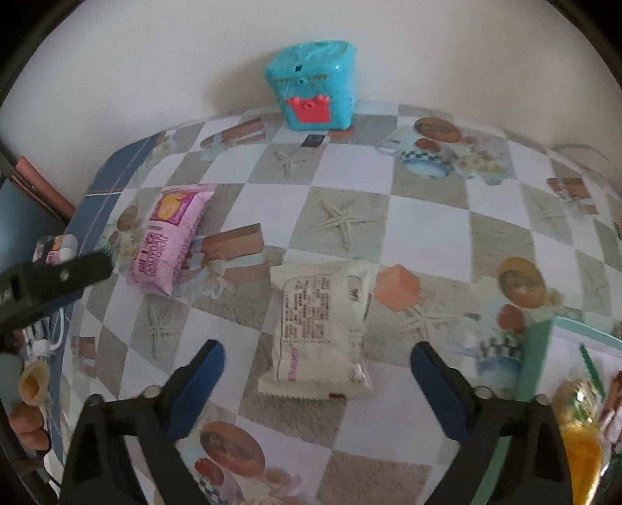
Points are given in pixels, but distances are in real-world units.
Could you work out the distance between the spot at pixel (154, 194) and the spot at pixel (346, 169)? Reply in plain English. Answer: Roughly 240 millimeters.
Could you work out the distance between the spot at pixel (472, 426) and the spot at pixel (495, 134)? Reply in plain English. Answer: Roughly 293 millimeters.
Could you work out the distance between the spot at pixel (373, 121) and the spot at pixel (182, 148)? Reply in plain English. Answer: Roughly 263 millimeters.
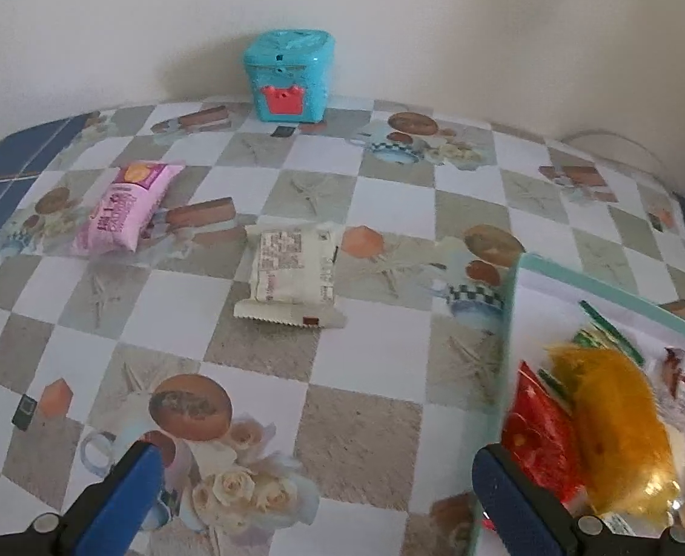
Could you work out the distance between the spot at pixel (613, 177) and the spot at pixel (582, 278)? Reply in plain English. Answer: Roughly 239 millimeters.
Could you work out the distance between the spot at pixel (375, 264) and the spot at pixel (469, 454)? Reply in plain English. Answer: Roughly 138 millimeters.
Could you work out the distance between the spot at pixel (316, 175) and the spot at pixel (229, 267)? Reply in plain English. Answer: Roughly 116 millimeters.
